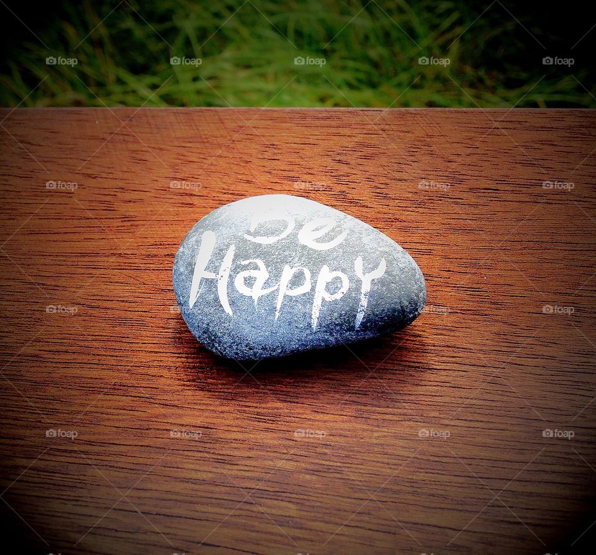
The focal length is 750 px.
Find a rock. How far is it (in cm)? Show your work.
Position in the image: (290, 279)
Endpoints: (173, 275), (423, 282)
Size in the image = √((423 - 173)² + (282 - 275)²) = 250 px
Physical size ≈ 6.8 cm
Depth = focal length × physical size / size in the image = 750 × 6.8 / 250 = 20.4 cm
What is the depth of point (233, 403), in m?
0.207
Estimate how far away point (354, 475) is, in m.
0.193
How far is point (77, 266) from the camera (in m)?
0.241
